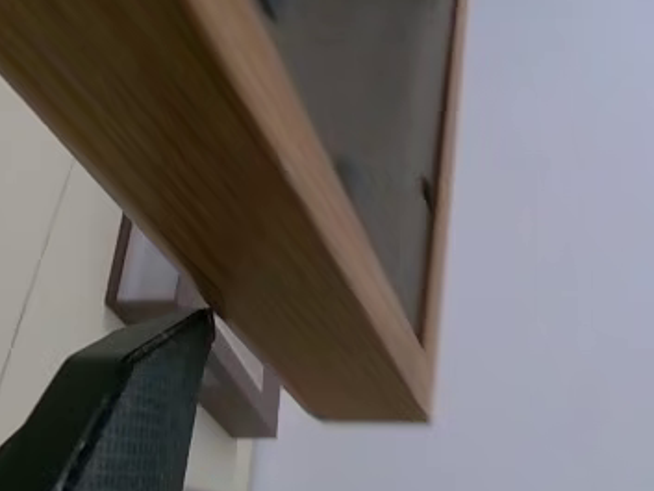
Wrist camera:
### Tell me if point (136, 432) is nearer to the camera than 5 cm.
No

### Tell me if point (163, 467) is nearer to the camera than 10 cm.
Yes

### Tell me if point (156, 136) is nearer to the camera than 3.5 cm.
No

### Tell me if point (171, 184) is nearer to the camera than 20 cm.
Yes

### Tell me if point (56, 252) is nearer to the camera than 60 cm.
Yes

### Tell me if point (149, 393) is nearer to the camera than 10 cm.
Yes

